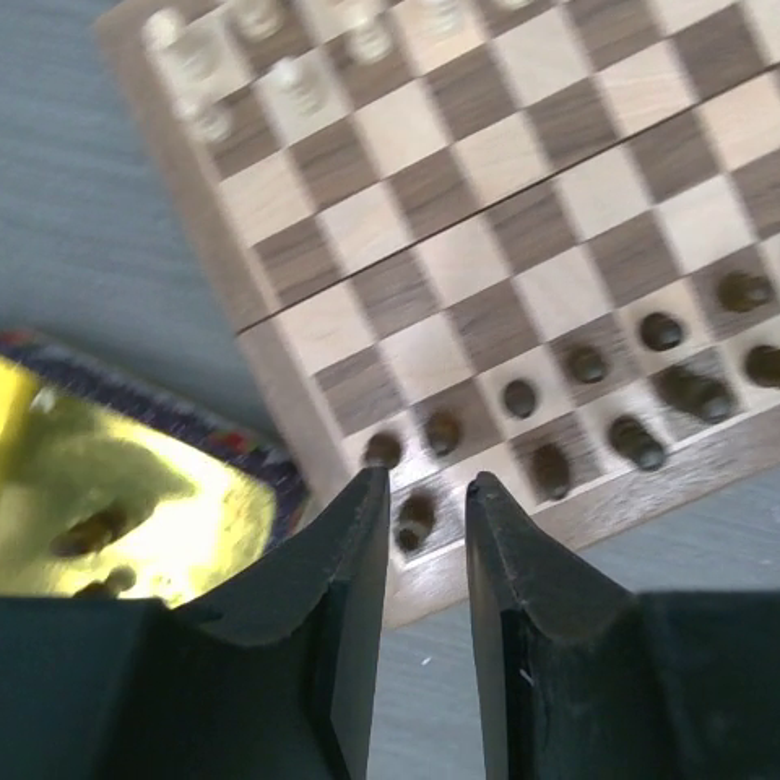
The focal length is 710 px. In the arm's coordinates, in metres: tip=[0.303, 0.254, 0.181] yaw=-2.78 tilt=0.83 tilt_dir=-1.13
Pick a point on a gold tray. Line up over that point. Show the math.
Gold tray: at (2, 459)
Spot straight below the gripper: (458, 426)
Gap right in the picture ≈ -0.217 m
Gap up in the picture ≈ -0.019 m
Picture right, in the arm's axes = (cos(yaw), sin(yaw)) = (cos(-2.78), sin(-2.78)) = (-0.935, -0.354)
Picture up, in the arm's axes = (-sin(yaw), cos(yaw)) = (0.354, -0.935)
Move = gap right × picture right + gap up × picture up = -0.217 × (-0.935, -0.354) + (-0.019) × (0.354, -0.935) = (0.196, 0.095) m
New position = tip + move = (0.303, 0.254) + (0.196, 0.095) = (0.499, 0.349) m
Distance to move = √(0.196² + 0.095²) = 0.218 m
Lined up already (within 0.02 m)? 0.218 ≥ 0.02, so no
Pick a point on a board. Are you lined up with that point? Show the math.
Board: at (585, 155)
Spot straight below the gripper: (458, 426)
Gap right in the picture ≈ 0.050 m
Gap up in the picture ≈ 0.107 m
Picture right, in the arm's axes = (cos(yaw), sin(yaw)) = (cos(-2.78), sin(-2.78)) = (-0.935, -0.354)
Picture up, in the arm's axes = (-sin(yaw), cos(yaw)) = (0.354, -0.935)
Move = gap right × picture right + gap up × picture up = 0.050 × (-0.935, -0.354) + 0.107 × (0.354, -0.935) = (-0.009, -0.118) m
New position = tip + move = (0.303, 0.254) + (-0.009, -0.118) = (0.294, 0.136) m
Distance to move = √((-0.009)² + (-0.118)²) = 0.118 m
Lined up (within 0.02 m)? 0.118 ≥ 0.02, so no
